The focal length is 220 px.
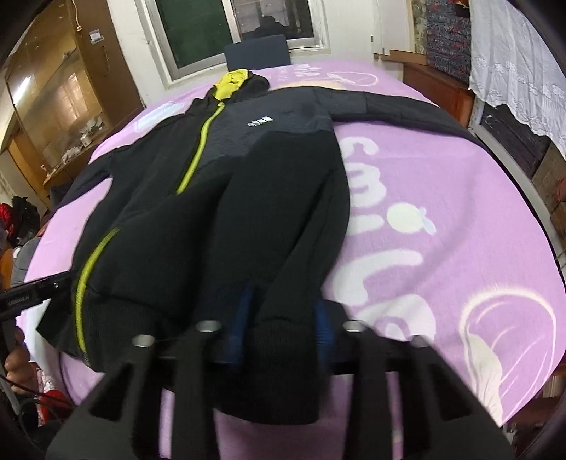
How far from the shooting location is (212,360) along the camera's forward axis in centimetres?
6.4

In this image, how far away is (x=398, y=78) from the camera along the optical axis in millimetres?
1000

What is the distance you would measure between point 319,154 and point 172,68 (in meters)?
1.67

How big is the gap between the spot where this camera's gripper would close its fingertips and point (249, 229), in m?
0.04

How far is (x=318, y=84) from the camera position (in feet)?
1.05

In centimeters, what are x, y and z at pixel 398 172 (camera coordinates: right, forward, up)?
(10.6, 16.9, 5.4)

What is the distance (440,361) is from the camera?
0.05 meters

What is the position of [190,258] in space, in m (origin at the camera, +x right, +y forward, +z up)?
(-0.058, 0.131, -0.017)

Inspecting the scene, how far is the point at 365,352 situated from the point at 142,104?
5.821 ft

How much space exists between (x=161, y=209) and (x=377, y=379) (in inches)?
6.04

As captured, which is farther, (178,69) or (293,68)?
(178,69)

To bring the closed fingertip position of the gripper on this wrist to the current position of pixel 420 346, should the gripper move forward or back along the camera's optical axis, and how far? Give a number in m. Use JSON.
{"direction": "back", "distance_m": 0.068}

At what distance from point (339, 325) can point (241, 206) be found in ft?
0.32

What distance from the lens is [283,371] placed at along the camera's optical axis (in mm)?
74

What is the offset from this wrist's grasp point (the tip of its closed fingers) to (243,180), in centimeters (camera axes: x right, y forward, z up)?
(-2.8, 2.7, 7.5)

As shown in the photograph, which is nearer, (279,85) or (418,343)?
(418,343)

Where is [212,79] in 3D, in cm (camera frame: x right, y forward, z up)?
(-45.3, 114.2, 102.4)

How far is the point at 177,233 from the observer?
0.13 metres

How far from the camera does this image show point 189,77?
3.653ft

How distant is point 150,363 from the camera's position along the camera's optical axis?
55 mm

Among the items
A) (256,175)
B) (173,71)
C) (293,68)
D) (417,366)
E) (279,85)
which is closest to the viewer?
(417,366)

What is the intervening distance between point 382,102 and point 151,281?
0.31 meters

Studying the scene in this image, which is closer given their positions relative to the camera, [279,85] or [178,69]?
[279,85]

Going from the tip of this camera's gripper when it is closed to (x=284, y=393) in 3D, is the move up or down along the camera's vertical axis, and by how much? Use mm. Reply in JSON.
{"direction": "down", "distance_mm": 26}

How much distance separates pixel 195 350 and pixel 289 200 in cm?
10.7

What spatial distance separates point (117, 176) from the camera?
260 millimetres

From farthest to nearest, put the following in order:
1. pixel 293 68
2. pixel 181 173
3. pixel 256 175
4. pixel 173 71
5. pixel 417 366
pixel 173 71
pixel 293 68
pixel 181 173
pixel 256 175
pixel 417 366
